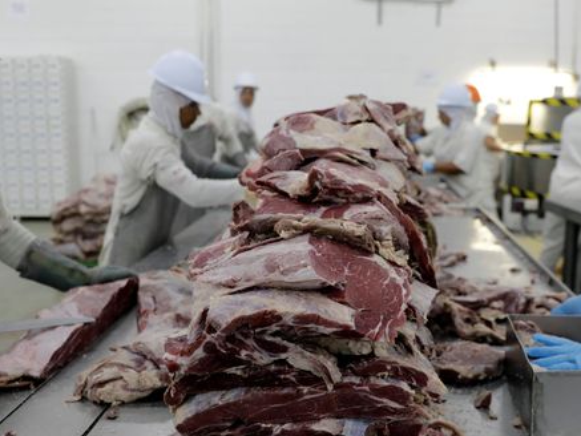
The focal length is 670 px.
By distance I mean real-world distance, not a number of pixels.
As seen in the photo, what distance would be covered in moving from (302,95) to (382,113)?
298 inches

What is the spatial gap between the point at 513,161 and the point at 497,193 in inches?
41.3

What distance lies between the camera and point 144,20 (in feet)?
32.3

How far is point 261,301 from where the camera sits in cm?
127

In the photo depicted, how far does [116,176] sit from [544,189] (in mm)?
5275

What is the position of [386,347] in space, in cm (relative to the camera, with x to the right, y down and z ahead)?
(20, 27, 138)

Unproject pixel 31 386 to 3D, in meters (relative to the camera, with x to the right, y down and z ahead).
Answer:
(-0.75, 0.49, 2.00)

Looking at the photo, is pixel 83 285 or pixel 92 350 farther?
pixel 83 285

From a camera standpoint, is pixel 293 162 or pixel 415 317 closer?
pixel 415 317

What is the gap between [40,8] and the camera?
388 inches

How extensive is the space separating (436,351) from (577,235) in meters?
3.63

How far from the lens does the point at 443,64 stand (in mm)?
9877

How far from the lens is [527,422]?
164 centimetres

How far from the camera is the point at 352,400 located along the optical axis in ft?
4.33

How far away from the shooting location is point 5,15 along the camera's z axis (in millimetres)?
9862

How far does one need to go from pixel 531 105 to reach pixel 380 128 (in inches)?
278

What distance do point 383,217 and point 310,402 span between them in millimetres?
533

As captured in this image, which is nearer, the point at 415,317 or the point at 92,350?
the point at 415,317

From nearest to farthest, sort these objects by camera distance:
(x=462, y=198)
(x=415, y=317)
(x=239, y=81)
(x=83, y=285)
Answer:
(x=415, y=317)
(x=83, y=285)
(x=462, y=198)
(x=239, y=81)

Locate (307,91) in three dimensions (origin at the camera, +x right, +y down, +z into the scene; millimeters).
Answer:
(267, -1906, 9983)

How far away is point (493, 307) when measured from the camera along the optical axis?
247 cm

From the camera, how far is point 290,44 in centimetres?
987

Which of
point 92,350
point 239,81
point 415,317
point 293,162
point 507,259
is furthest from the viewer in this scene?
point 239,81
